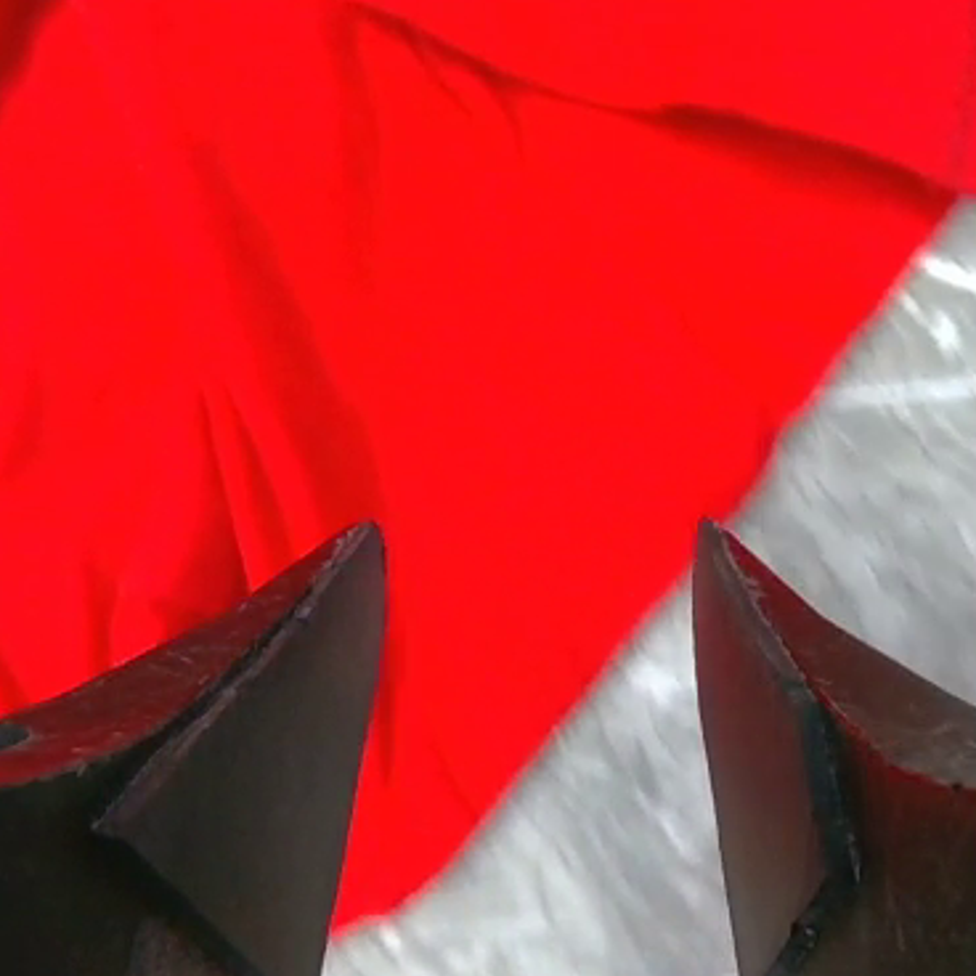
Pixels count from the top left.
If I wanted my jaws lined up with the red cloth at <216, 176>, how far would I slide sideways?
7.2 centimeters to the left
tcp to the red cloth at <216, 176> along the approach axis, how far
10.2 centimeters
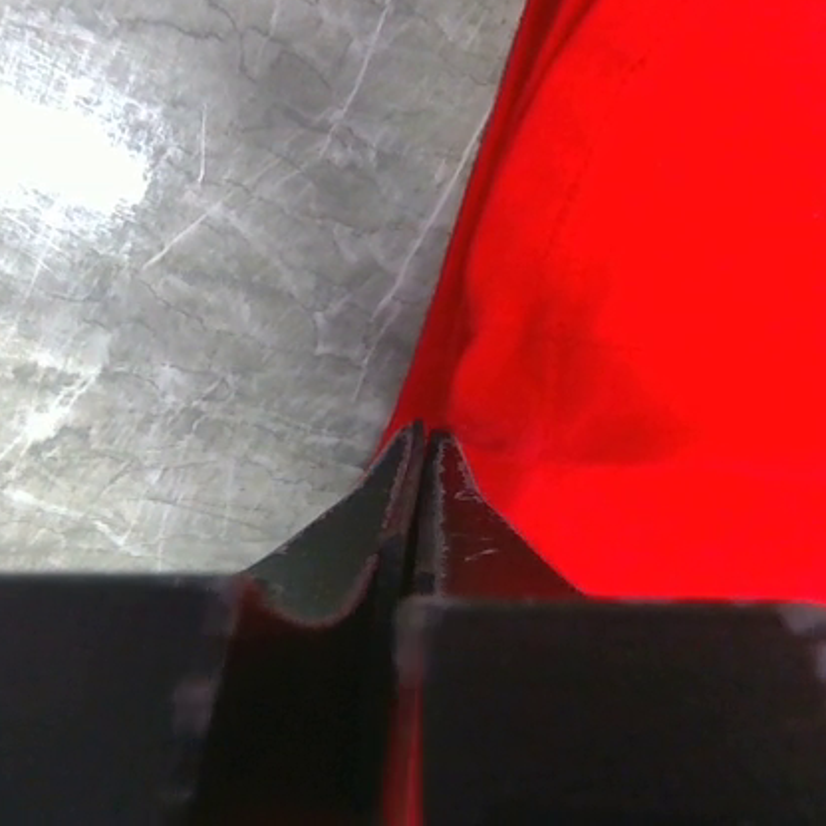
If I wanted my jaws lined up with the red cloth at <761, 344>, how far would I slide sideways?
7.1 centimeters to the right
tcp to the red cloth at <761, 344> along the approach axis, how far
2.9 centimeters
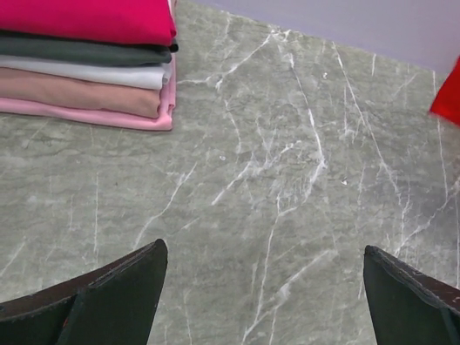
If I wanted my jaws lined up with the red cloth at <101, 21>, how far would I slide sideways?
15.6 centimeters to the left
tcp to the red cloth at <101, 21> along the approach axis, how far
24.3 centimeters
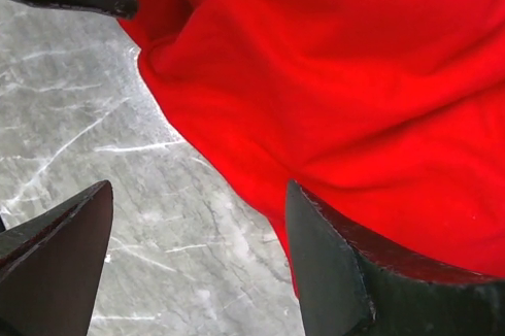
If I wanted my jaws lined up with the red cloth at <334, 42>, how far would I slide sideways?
6.3 centimeters to the right
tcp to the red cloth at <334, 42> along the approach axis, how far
7.9 centimeters
